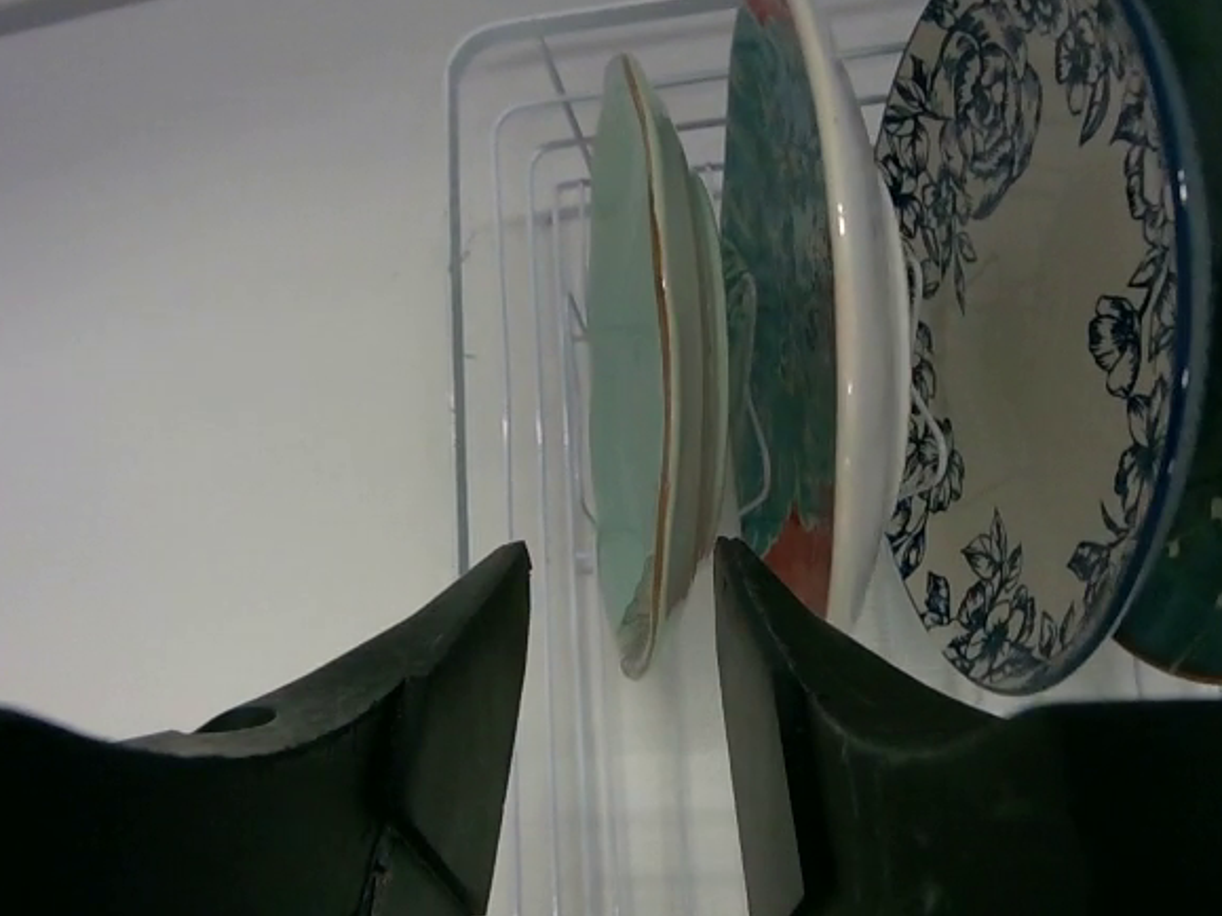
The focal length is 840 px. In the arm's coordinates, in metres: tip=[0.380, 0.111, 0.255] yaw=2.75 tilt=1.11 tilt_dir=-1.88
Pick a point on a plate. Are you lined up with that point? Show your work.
Plate: pixel (1033, 146)
Where the gripper would land if it went straight down: (728, 612)
Gap right in the image ≈ 0.102 m
Gap up in the image ≈ 0.120 m
Image right, in the arm's axes = (cos(yaw), sin(yaw)) = (cos(2.75), sin(2.75)) = (-0.924, 0.382)
Image up, in the arm's axes = (-sin(yaw), cos(yaw)) = (-0.382, -0.924)
Move = gap right × image right + gap up × image up = 0.102 × (-0.924, 0.382) + 0.120 × (-0.382, -0.924) = (-0.140, -0.072) m
Target = tip + move = (0.380, 0.111) + (-0.140, -0.072) = (0.240, 0.039) m
Distance to move = √((-0.140)² + (-0.072)²) = 0.157 m
Lined up (within 0.02 m)? 0.157 ≥ 0.02, so no
